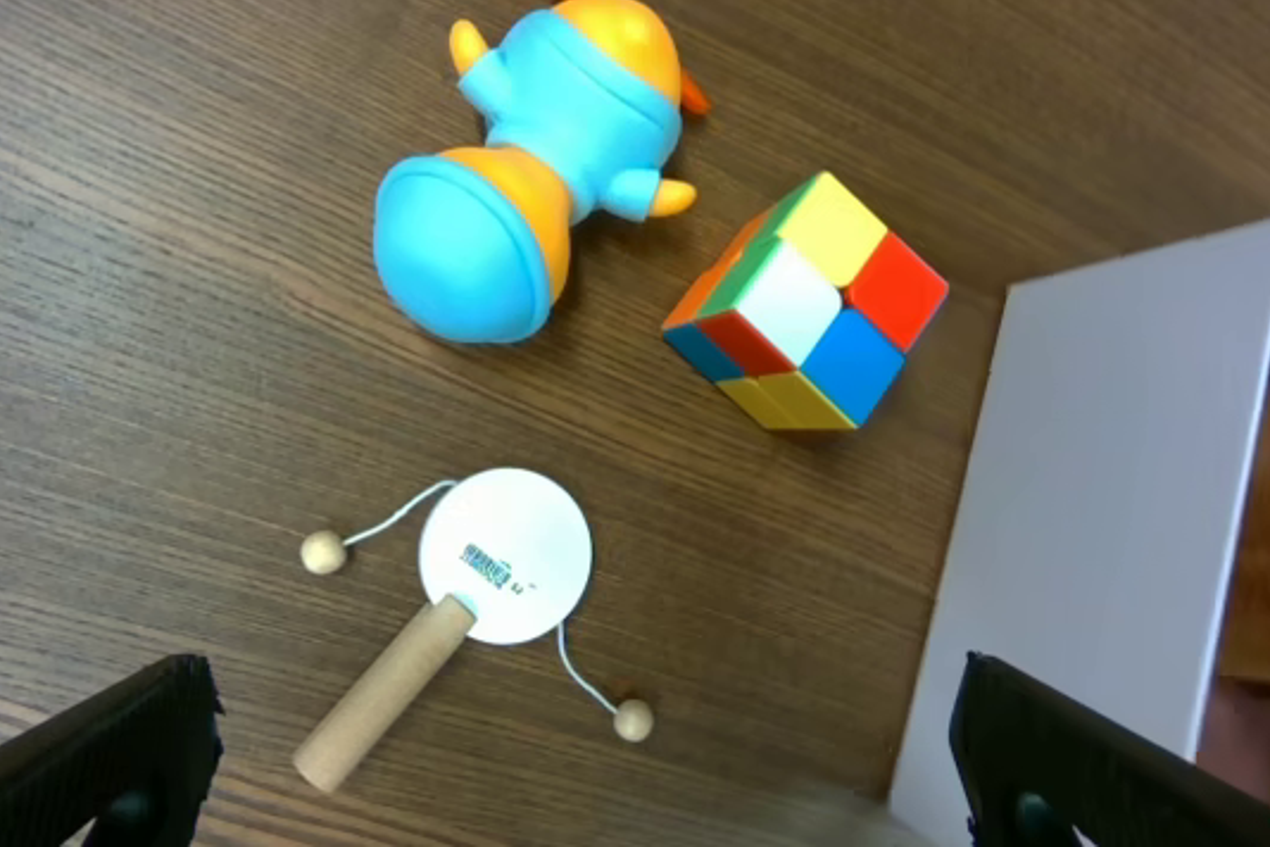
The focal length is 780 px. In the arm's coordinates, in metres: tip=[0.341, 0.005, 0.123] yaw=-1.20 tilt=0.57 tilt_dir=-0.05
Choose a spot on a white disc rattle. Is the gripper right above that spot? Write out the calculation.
White disc rattle: at (493, 574)
Where the gripper would land: (469, 566)
Offset right in the picture ≈ 0.007 m
Offset up in the picture ≈ -0.002 m
Picture right, in the arm's axes = (cos(yaw), sin(yaw)) = (cos(-1.20), sin(-1.20)) = (0.362, -0.932)
Picture up, in the arm's axes = (-sin(yaw), cos(yaw)) = (0.932, 0.362)
Move = offset right * picture right + offset up * picture up = 0.007 * (0.362, -0.932) + (-0.002) * (0.932, 0.362) = (0.001, -0.007) m
Goal = tip + move = (0.341, 0.005) + (0.001, -0.007) = (0.342, -0.002) m
Length of the move = sqrt(0.001^2 + (-0.007)^2) = 0.007 m
Lined up (within 0.02 m)? 0.007 < 0.02, so yes
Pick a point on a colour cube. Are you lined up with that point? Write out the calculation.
Colour cube: at (807, 305)
Where the gripper would land: (469, 566)
Offset right in the picture ≈ 0.082 m
Offset up in the picture ≈ 0.071 m
Picture right, in the arm's axes = (cos(yaw), sin(yaw)) = (cos(-1.20), sin(-1.20)) = (0.362, -0.932)
Picture up, in the arm's axes = (-sin(yaw), cos(yaw)) = (0.932, 0.362)
Move = offset right * picture right + offset up * picture up = 0.082 * (0.362, -0.932) + 0.071 * (0.932, 0.362) = (0.096, -0.051) m
Goal = tip + move = (0.341, 0.005) + (0.096, -0.051) = (0.437, -0.046) m
Length of the move = sqrt(0.096^2 + (-0.051)^2) = 0.109 m
Lined up (within 0.02 m)? 0.109 >= 0.02, so no
